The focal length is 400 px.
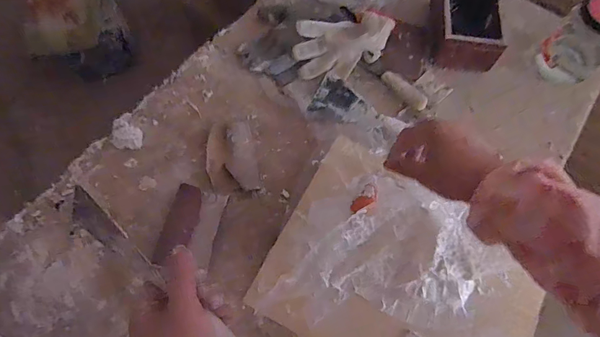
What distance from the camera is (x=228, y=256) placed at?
0.540m

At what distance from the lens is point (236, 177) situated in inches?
23.11

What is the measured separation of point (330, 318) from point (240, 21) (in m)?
0.518

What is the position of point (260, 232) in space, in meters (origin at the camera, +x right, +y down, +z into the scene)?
(-0.056, 0.090, 0.567)

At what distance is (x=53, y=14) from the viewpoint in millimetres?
1367

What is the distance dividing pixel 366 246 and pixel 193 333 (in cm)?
26.8

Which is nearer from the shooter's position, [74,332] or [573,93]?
[74,332]

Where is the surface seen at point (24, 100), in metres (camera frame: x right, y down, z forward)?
(-0.938, -0.231, 1.371)

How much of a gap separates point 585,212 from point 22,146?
150.8 cm

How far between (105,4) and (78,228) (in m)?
1.173

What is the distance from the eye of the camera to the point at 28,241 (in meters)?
0.536

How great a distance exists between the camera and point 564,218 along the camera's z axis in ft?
1.103

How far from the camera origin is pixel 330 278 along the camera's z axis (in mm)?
520

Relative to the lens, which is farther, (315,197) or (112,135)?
(112,135)

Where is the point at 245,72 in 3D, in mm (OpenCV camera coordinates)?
(-92, -160, 674)

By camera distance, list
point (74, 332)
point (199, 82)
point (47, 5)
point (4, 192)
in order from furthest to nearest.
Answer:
point (47, 5) > point (4, 192) > point (199, 82) > point (74, 332)

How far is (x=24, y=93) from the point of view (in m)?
1.372

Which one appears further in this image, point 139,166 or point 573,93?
point 573,93

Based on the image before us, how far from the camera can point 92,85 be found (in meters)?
1.493

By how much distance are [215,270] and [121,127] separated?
10.86 inches

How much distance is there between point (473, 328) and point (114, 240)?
485mm

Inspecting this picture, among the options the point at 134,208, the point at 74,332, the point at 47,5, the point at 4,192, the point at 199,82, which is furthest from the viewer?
the point at 47,5

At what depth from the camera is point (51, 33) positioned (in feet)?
4.479
